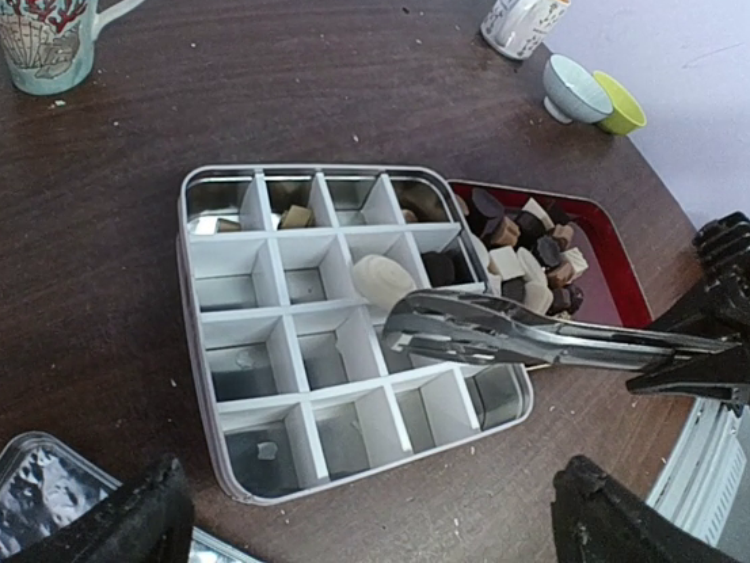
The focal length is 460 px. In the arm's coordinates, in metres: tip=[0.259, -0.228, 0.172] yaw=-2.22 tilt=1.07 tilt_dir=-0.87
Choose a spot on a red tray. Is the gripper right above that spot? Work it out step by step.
Red tray: pixel (615, 301)
Going straight down, the gripper lands at: (280, 502)
Error right in the image ≈ 0.336 m
Error up in the image ≈ 0.189 m
Image right, in the arm's axes = (cos(yaw), sin(yaw)) = (cos(-2.22), sin(-2.22)) = (-0.605, -0.797)
Image up, in the arm's axes = (-sin(yaw), cos(yaw)) = (0.797, -0.605)
Move = error right × image right + error up × image up = 0.336 × (-0.605, -0.797) + 0.189 × (0.797, -0.605) = (-0.053, -0.382) m
New position = tip + move = (0.259, -0.228) + (-0.053, -0.382) = (0.206, -0.610) m
Distance to move = √((-0.053)² + (-0.382)²) = 0.386 m
Lined up (within 0.02 m)? 0.386 ≥ 0.02, so no
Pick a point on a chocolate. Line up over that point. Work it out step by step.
Chocolate: pixel (548, 251)
Going straight down, the gripper lands at: (280, 502)
Error right in the image ≈ 0.224 m
Error up in the image ≈ 0.208 m
Image right, in the arm's axes = (cos(yaw), sin(yaw)) = (cos(-2.22), sin(-2.22)) = (-0.605, -0.797)
Image up, in the arm's axes = (-sin(yaw), cos(yaw)) = (0.797, -0.605)
Move = error right × image right + error up × image up = 0.224 × (-0.605, -0.797) + 0.208 × (0.797, -0.605) = (0.030, -0.304) m
New position = tip + move = (0.259, -0.228) + (0.030, -0.304) = (0.289, -0.532) m
Distance to move = √(0.030² + (-0.304)²) = 0.305 m
Lined up already (within 0.02 m)? 0.305 ≥ 0.02, so no
